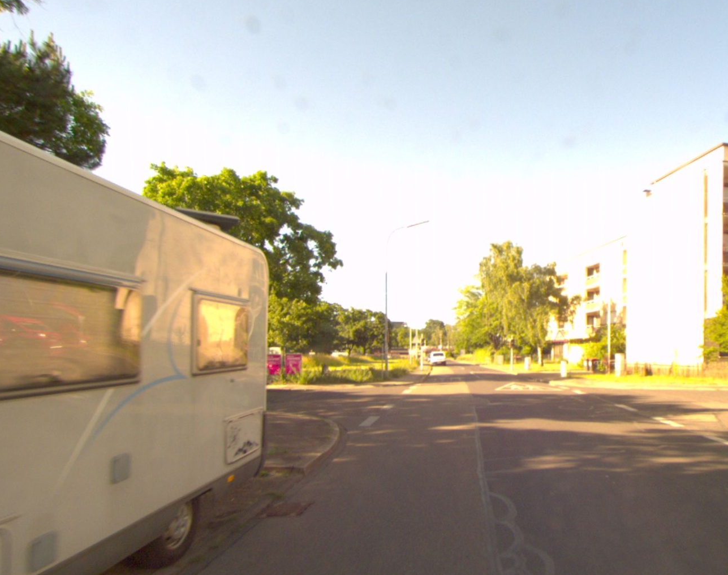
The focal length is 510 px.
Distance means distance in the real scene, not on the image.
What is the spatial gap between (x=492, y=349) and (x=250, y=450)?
74010mm

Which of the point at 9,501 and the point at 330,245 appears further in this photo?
the point at 330,245

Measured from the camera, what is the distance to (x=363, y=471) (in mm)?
7455

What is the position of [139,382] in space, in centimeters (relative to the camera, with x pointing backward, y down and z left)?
(-359, 63, 136)

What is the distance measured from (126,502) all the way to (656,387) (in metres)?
23.2

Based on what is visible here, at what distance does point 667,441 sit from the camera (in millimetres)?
8493

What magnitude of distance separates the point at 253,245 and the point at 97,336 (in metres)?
28.0

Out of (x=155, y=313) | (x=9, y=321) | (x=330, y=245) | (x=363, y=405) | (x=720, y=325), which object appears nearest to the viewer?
(x=9, y=321)

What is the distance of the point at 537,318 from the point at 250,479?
4348 centimetres

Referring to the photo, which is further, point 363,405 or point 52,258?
point 363,405

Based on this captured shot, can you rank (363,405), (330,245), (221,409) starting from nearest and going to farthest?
(221,409) → (363,405) → (330,245)

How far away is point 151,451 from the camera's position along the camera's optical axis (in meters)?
3.70

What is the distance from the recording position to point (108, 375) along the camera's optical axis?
3436 mm

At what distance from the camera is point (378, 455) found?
8.47 metres

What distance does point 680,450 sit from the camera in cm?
767

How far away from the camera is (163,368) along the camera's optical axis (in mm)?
3812

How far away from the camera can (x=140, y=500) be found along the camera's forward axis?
352 cm

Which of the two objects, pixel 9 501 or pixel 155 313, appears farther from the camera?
pixel 155 313

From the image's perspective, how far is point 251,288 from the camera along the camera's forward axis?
17.3 ft

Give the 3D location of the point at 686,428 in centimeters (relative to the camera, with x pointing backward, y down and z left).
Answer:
(-1014, 313, -734)

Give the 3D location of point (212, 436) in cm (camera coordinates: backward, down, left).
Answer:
(-446, 125, 118)

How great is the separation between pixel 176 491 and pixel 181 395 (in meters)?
0.69

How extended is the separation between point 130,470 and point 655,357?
3442 centimetres
